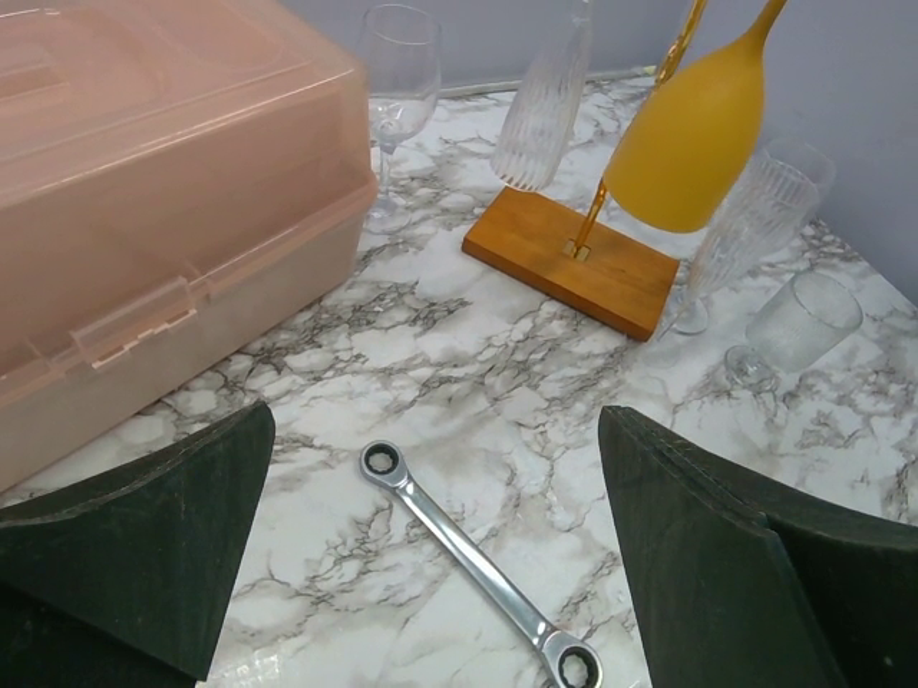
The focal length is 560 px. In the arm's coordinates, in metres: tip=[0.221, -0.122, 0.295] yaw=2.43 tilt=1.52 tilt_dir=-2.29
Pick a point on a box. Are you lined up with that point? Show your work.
Box: pixel (190, 182)
Where the gripper would land if it went straight down: (365, 630)
Error right in the picture ≈ -0.133 m
Error up in the picture ≈ 0.194 m
Picture right, in the arm's axes = (cos(yaw), sin(yaw)) = (cos(2.43), sin(2.43)) = (-0.757, 0.653)
Picture up, in the arm's axes = (-sin(yaw), cos(yaw)) = (-0.653, -0.757)
Move = error right · picture right + error up · picture up = -0.133 · (-0.757, 0.653) + 0.194 · (-0.653, -0.757) = (-0.026, -0.234) m
Goal = tip + move = (0.221, -0.122) + (-0.026, -0.234) = (0.195, -0.356) m
Distance to move = √((-0.026)² + (-0.234)²) = 0.235 m
Lined up (within 0.02 m)? 0.235 ≥ 0.02, so no
